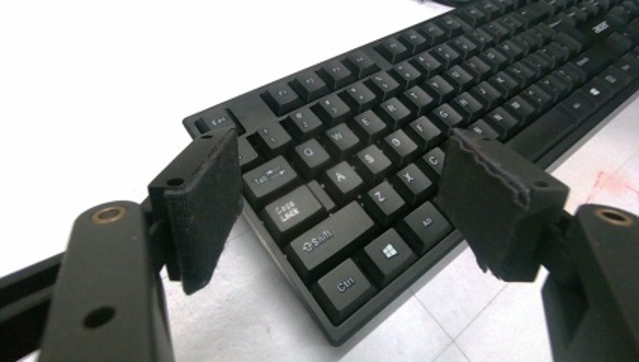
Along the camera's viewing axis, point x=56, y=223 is 145 millimeters out.
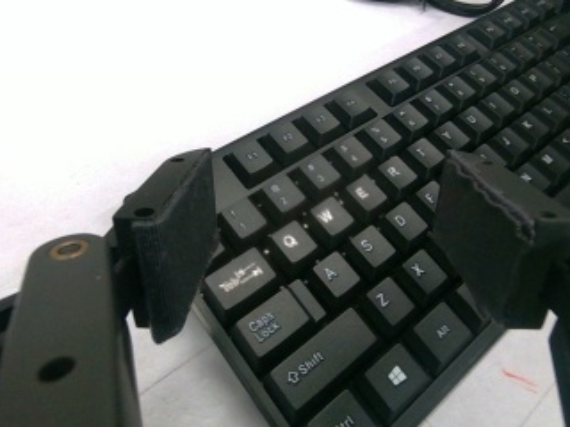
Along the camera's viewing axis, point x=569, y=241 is 73 millimeters out.
